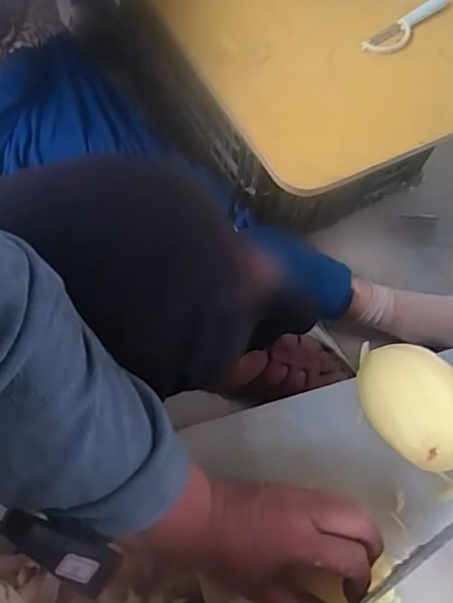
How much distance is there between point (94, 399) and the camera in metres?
0.264

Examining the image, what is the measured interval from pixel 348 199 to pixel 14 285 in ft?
2.379

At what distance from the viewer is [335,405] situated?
45.8 cm

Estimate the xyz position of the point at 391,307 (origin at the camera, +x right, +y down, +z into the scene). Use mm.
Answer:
(212, 7, 700)

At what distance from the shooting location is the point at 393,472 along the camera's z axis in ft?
1.447

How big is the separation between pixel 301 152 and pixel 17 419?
19.05 inches

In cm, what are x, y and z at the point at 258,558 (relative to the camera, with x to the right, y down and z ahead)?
(2.0, 16.4, 35.1)

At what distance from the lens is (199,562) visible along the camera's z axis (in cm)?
35.1

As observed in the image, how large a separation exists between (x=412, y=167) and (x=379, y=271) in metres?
0.186

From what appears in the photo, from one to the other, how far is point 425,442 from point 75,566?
0.259 metres

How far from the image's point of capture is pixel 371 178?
87.7 centimetres

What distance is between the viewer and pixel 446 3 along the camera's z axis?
68.4 centimetres

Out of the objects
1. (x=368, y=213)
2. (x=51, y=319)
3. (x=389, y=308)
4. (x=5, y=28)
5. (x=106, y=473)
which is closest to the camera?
(x=51, y=319)

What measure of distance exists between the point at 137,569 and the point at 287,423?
0.278 m

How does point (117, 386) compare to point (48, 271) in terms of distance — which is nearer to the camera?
point (48, 271)

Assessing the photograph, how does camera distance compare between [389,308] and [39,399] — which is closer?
[39,399]

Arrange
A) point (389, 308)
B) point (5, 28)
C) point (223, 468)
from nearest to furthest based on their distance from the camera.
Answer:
point (223, 468) → point (5, 28) → point (389, 308)

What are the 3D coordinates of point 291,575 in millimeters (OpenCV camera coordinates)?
(45, 191, 385)

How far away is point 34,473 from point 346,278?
0.510 m

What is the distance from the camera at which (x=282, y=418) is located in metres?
0.450

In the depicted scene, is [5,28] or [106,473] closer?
[106,473]

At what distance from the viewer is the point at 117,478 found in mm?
290

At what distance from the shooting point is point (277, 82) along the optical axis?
62.8cm
